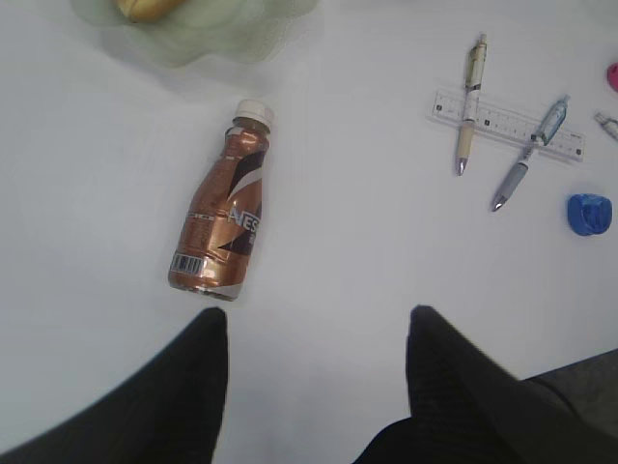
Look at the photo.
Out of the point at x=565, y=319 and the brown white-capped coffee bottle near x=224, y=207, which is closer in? The brown white-capped coffee bottle near x=224, y=207
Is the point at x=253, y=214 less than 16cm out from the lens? No
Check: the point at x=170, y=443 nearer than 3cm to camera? No
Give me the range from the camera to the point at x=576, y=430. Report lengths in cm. 6.8cm
